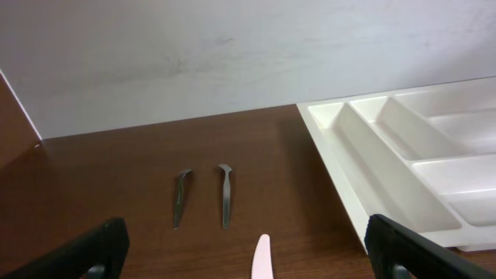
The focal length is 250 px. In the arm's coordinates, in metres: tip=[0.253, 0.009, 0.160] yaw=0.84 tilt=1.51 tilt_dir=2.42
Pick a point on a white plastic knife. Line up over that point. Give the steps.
White plastic knife: pixel (262, 262)
Where the gripper would land: below the picture
Offset right in the picture ≈ -0.008 m
Offset up in the picture ≈ 0.102 m
Picture right, in the arm's axes = (cos(yaw), sin(yaw)) = (cos(0.84), sin(0.84)) = (0.667, 0.745)
Picture up, in the arm's axes = (-sin(yaw), cos(yaw)) = (-0.745, 0.667)
Move = offset right × picture right + offset up × picture up = -0.008 × (0.667, 0.745) + 0.102 × (-0.745, 0.667) = (-0.081, 0.062) m
Target = tip + move = (0.253, 0.009) + (-0.081, 0.062) = (0.172, 0.071) m
Length of the move = √((-0.081)² + 0.062²) = 0.102 m
Lined up to begin with (within 0.02 m)? 0.102 ≥ 0.02, so no
